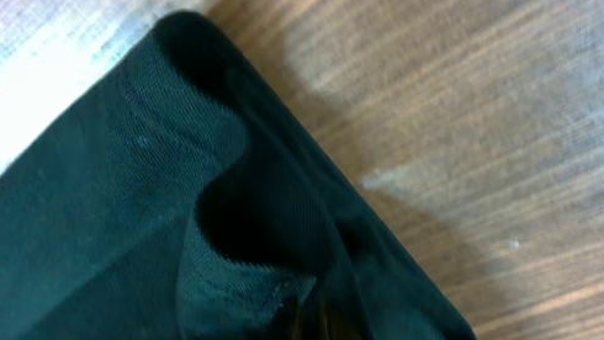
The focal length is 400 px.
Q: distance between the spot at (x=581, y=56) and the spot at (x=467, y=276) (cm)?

Around 7.4 cm

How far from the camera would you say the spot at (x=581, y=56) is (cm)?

Around 9.5 cm

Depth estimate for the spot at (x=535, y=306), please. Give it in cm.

Around 13.1 cm

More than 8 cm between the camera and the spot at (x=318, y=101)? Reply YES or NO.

YES

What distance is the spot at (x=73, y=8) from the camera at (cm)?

Around 11.7 cm

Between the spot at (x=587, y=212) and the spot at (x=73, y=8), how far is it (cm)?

Around 16.1 cm

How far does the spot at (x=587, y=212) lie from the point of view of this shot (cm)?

Around 11.3 cm

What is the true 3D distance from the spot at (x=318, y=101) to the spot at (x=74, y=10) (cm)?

Around 7.6 cm

